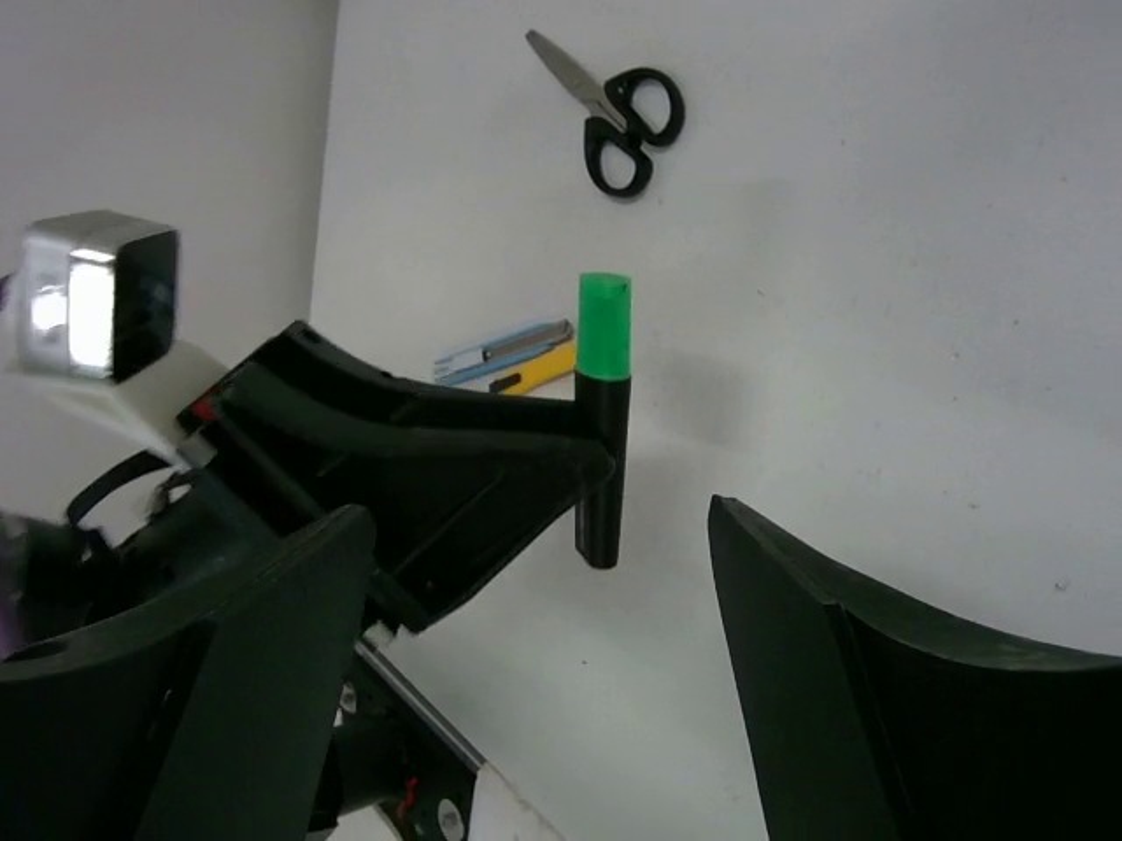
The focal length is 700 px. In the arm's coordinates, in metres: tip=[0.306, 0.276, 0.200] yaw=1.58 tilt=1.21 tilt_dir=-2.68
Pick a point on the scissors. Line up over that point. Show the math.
Scissors: at (617, 127)
Where the gripper would land: (899, 508)
Error right in the image ~ -0.122 m
Error up in the image ~ 0.201 m
Image right, in the arm's axes = (cos(yaw), sin(yaw)) = (cos(1.58), sin(1.58)) = (-0.009, 1.000)
Image up, in the arm's axes = (-sin(yaw), cos(yaw)) = (-1.000, -0.009)
Move = error right * image right + error up * image up = -0.122 * (-0.009, 1.000) + 0.201 * (-1.000, -0.009) = (-0.200, -0.124) m
Target = tip + move = (0.306, 0.276) + (-0.200, -0.124) = (0.106, 0.152) m
Length of the move = sqrt((-0.200)**2 + (-0.124)**2) = 0.235 m
Lined up before the move (within 0.02 m)? 0.235 >= 0.02, so no
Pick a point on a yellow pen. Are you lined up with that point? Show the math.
Yellow pen: at (519, 381)
Where the gripper would land: (899, 508)
Error right in the image ~ -0.218 m
Error up in the image ~ 0.081 m
Image right, in the arm's axes = (cos(yaw), sin(yaw)) = (cos(1.58), sin(1.58)) = (-0.009, 1.000)
Image up, in the arm's axes = (-sin(yaw), cos(yaw)) = (-1.000, -0.009)
Move = error right * image right + error up * image up = -0.218 * (-0.009, 1.000) + 0.081 * (-1.000, -0.009) = (-0.079, -0.219) m
Target = tip + move = (0.306, 0.276) + (-0.079, -0.219) = (0.227, 0.057) m
Length of the move = sqrt((-0.079)**2 + (-0.219)**2) = 0.233 m
Lined up (within 0.02 m)? 0.233 >= 0.02, so no
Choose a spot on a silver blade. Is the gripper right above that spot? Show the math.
Silver blade: at (563, 65)
Where the gripper would land: (899, 508)
Error right in the image ~ -0.161 m
Error up in the image ~ 0.255 m
Image right, in the arm's axes = (cos(yaw), sin(yaw)) = (cos(1.58), sin(1.58)) = (-0.009, 1.000)
Image up, in the arm's axes = (-sin(yaw), cos(yaw)) = (-1.000, -0.009)
Move = error right * image right + error up * image up = -0.161 * (-0.009, 1.000) + 0.255 * (-1.000, -0.009) = (-0.254, -0.163) m
Target = tip + move = (0.306, 0.276) + (-0.254, -0.163) = (0.052, 0.113) m
Length of the move = sqrt((-0.254)**2 + (-0.163)**2) = 0.302 m
Lined up (within 0.02 m)? 0.302 >= 0.02, so no
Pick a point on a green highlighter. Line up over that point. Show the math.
Green highlighter: at (605, 293)
Where the gripper would land: (899, 508)
Error right in the image ~ -0.034 m
Error up in the image ~ 0.068 m
Image right, in the arm's axes = (cos(yaw), sin(yaw)) = (cos(1.58), sin(1.58)) = (-0.009, 1.000)
Image up, in the arm's axes = (-sin(yaw), cos(yaw)) = (-1.000, -0.009)
Move = error right * image right + error up * image up = -0.034 * (-0.009, 1.000) + 0.068 * (-1.000, -0.009) = (-0.068, -0.035) m
Target = tip + move = (0.306, 0.276) + (-0.068, -0.035) = (0.238, 0.241) m
Length of the move = sqrt((-0.068)**2 + (-0.035)**2) = 0.076 m
Lined up before the move (within 0.02 m)? 0.076 >= 0.02, so no
